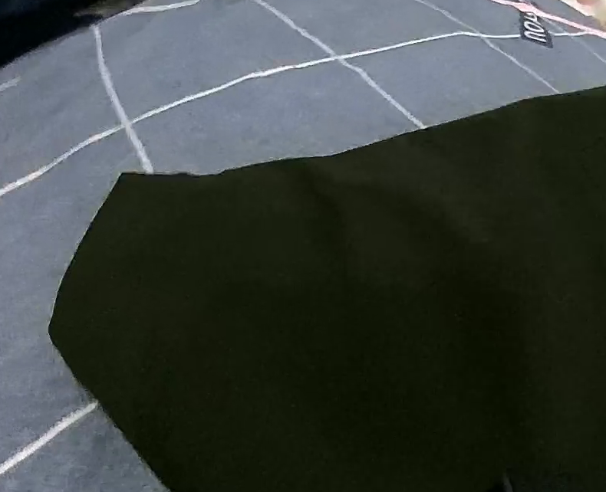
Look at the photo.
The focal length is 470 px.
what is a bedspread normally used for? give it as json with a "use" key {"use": "covering a bed"}
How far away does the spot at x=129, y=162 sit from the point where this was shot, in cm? 20.1 cm
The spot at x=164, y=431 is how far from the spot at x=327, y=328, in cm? 5.3 cm
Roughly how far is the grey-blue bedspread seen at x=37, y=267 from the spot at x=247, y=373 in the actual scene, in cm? 10.5 cm
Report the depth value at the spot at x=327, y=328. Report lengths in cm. 12.9 cm
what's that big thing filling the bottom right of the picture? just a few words a very dark, flat piece, maybe cloth
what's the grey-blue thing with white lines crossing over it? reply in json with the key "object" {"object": "fabric, maybe a bedspread"}
